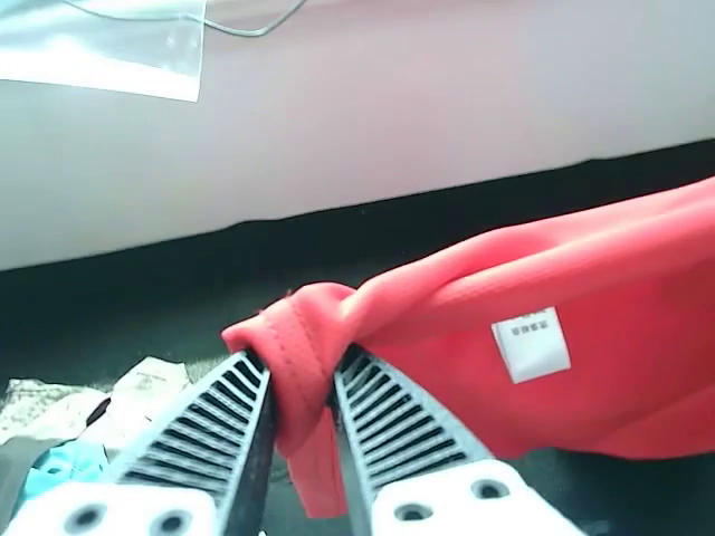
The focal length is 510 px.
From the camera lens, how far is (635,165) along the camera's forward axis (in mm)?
594

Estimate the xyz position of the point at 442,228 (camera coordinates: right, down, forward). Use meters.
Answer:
(0.112, -0.036, 0.577)

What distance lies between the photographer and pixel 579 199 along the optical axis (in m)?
0.575

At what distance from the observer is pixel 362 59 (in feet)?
1.703

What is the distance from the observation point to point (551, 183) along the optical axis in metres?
0.597

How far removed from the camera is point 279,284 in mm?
557

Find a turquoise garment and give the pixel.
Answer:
[62, 462]

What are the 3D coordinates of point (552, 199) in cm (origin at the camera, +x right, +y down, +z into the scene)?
(23.7, -6.9, 58.1)

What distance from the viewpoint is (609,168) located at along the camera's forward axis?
598mm

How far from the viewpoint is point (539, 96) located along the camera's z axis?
1.770 ft

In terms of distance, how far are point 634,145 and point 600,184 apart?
5.5cm

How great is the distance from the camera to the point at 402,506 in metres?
0.075
